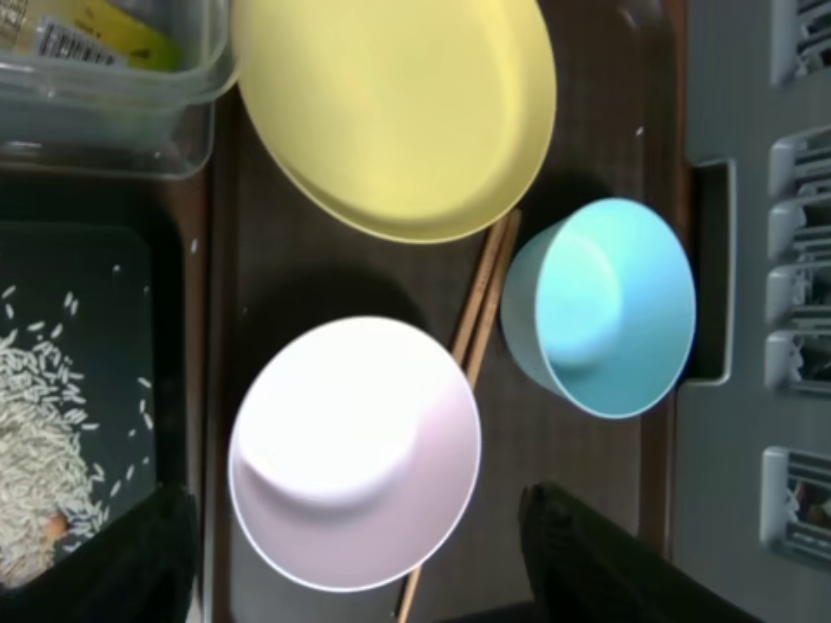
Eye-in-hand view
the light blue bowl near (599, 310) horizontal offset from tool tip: 16cm right
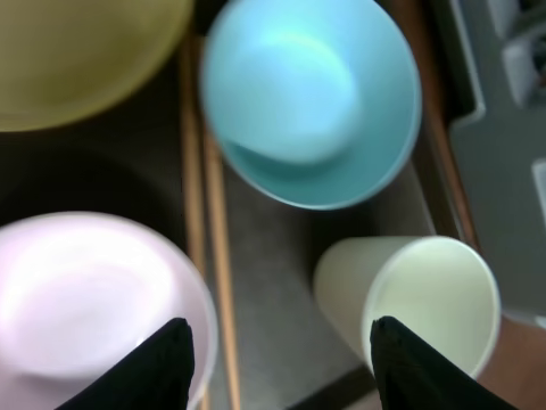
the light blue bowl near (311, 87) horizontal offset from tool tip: 2cm right
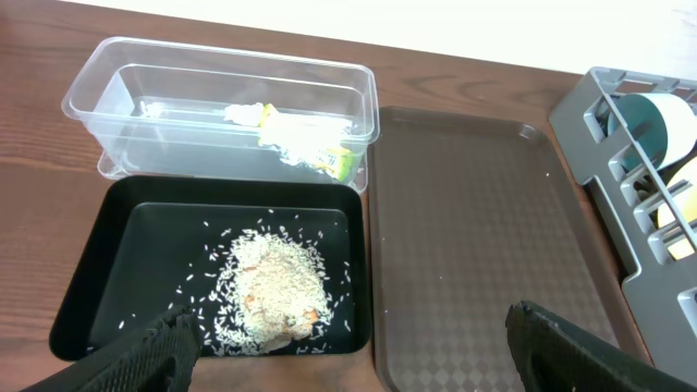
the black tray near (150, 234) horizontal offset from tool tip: 22cm left
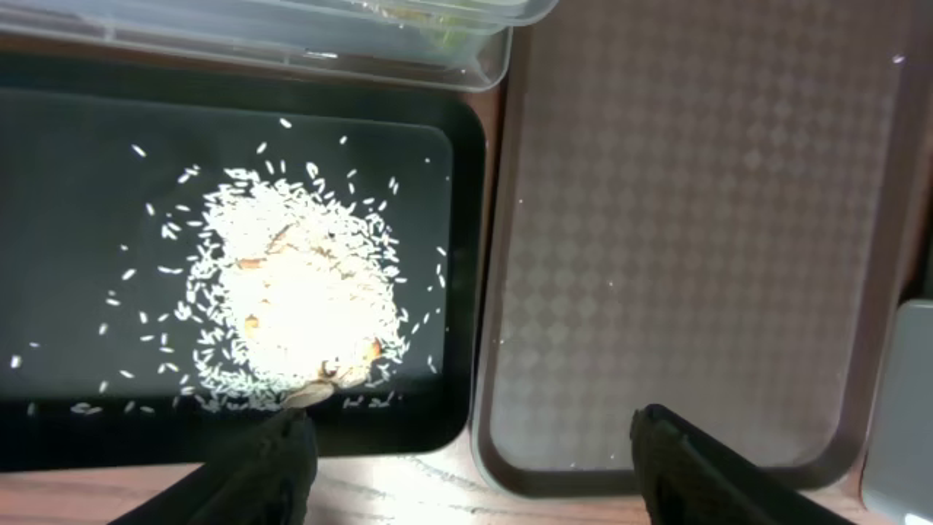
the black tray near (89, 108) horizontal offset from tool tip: 19cm left
